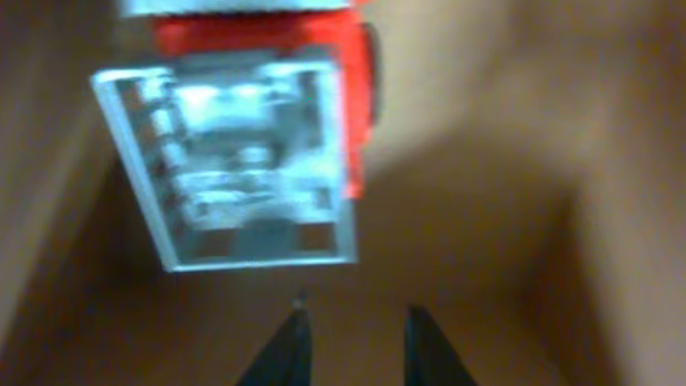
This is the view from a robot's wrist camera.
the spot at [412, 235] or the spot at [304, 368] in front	the spot at [304, 368]
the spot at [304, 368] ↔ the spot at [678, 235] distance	4.8 inches
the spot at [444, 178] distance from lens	6.7 inches
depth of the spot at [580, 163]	6.7 inches
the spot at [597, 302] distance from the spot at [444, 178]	2.9 inches
